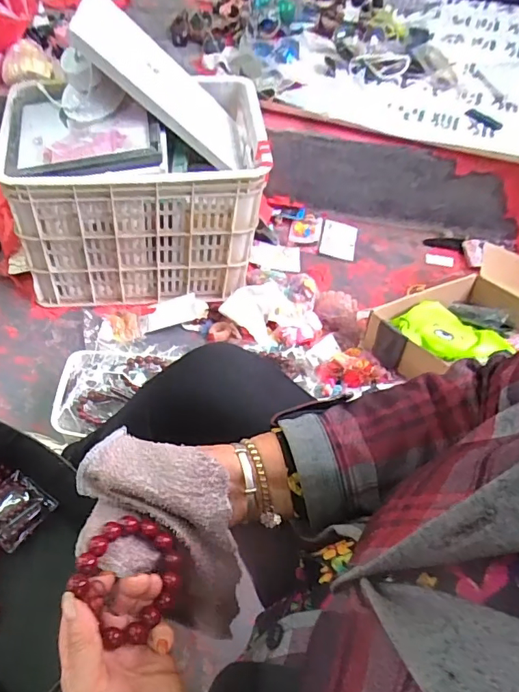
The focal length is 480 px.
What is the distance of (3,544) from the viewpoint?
0.658 meters

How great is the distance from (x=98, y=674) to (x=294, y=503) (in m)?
0.188

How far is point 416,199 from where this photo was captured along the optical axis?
1.384m

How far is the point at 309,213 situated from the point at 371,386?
0.582m

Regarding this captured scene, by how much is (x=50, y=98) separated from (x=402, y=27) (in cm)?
105.4

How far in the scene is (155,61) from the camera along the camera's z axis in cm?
102.4

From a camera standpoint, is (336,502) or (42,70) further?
(42,70)

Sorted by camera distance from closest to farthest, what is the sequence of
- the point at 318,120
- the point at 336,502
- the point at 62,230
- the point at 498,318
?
the point at 336,502, the point at 62,230, the point at 498,318, the point at 318,120

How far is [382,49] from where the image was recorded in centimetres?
153.1

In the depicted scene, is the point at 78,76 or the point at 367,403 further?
the point at 78,76

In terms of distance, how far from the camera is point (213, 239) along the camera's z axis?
3.440ft

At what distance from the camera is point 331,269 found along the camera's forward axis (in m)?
1.316

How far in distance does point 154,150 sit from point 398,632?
0.881 metres

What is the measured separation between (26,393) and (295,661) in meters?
0.849

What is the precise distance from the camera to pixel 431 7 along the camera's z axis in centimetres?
177.6

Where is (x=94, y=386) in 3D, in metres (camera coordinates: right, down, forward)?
(-0.287, 0.076, 0.781)

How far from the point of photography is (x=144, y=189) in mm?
935

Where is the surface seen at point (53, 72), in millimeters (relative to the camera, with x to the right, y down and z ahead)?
(-568, -690, 1378)

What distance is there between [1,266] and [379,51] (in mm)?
1113

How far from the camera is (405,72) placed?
150.1 cm

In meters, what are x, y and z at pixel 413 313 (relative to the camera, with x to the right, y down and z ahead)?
(0.285, -0.036, 1.069)

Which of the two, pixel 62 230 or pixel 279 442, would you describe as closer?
pixel 279 442

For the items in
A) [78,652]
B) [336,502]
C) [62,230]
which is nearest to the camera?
[78,652]
